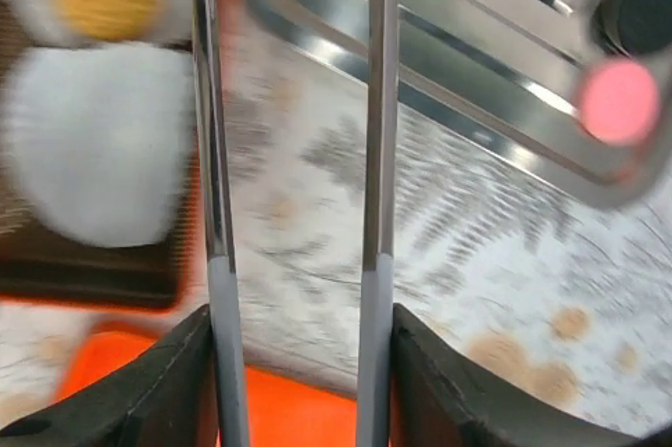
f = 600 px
L/R of the pink cookie w.r.t. gripper: right
the pink cookie forward distance from tips along the approach axis: 185 mm
